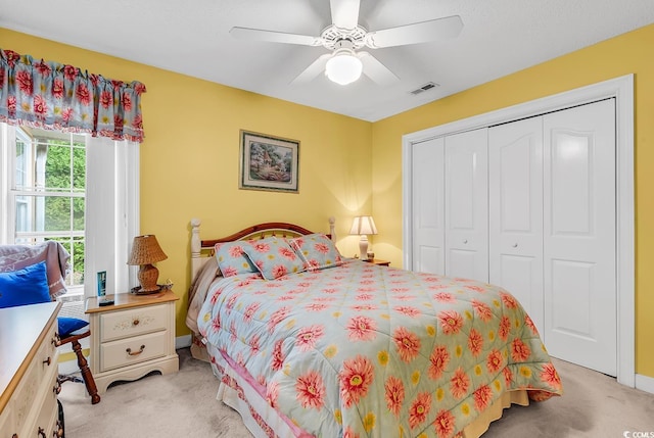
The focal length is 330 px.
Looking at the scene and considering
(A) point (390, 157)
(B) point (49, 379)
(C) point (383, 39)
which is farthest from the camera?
(A) point (390, 157)

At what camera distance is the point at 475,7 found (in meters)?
2.10

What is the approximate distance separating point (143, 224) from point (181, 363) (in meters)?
1.21

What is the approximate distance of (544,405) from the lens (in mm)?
2078

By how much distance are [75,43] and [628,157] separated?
4212 millimetres

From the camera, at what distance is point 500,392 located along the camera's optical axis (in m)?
1.82

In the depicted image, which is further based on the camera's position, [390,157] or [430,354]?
[390,157]

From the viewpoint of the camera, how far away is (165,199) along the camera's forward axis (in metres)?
2.93

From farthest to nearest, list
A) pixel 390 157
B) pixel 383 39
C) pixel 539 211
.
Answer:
pixel 390 157 > pixel 539 211 > pixel 383 39

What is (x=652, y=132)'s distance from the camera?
7.60 ft

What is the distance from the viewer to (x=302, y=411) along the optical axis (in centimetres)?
133

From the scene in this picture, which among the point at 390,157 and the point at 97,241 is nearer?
the point at 97,241

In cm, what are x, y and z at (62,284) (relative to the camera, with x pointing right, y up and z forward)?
(-184, -46, 229)

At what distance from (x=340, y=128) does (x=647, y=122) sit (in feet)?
9.30

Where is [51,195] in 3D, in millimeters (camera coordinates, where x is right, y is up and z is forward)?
(-2120, 181, 2533)

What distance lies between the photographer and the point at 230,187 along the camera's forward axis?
3.31 meters

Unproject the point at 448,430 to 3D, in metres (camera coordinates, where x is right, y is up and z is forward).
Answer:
(0.56, -0.97, 1.52)

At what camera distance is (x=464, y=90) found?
11.2 feet

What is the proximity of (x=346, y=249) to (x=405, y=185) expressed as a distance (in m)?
1.09

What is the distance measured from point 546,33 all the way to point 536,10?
346mm

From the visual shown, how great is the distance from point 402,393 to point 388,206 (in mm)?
3095

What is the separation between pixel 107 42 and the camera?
2.49 m

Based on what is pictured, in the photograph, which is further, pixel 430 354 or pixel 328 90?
pixel 328 90
